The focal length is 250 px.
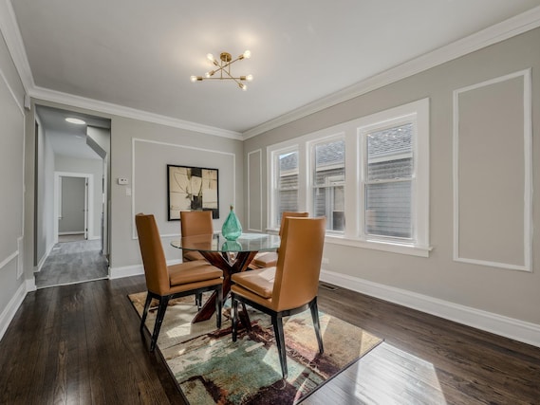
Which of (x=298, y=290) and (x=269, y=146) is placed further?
(x=269, y=146)

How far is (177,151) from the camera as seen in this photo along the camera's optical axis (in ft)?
14.6

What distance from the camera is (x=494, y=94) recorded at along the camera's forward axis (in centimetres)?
221

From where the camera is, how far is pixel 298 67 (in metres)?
2.79

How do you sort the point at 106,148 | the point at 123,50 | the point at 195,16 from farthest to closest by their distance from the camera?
the point at 106,148, the point at 123,50, the point at 195,16

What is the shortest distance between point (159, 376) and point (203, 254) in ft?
3.30

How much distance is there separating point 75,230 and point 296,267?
10031 millimetres

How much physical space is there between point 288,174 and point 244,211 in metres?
1.41

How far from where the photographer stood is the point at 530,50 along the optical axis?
2.06 metres

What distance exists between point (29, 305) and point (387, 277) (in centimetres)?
400

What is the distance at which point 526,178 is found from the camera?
2055mm

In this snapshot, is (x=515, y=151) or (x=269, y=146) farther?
(x=269, y=146)

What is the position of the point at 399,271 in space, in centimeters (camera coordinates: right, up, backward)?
(142, -77, -283)

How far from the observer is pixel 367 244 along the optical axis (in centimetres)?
312

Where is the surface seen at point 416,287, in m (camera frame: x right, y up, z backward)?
(1.53, -0.90, -2.70)

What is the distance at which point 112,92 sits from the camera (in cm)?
333

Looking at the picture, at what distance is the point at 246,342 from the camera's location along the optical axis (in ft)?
6.56

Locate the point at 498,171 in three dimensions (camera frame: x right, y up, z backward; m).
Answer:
(1.93, 0.26, -2.19)

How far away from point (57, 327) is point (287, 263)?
2.24m

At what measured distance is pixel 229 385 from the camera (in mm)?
1521

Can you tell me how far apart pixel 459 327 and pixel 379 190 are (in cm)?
154

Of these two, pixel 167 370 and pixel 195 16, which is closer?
pixel 167 370

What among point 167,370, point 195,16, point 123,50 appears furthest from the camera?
point 123,50
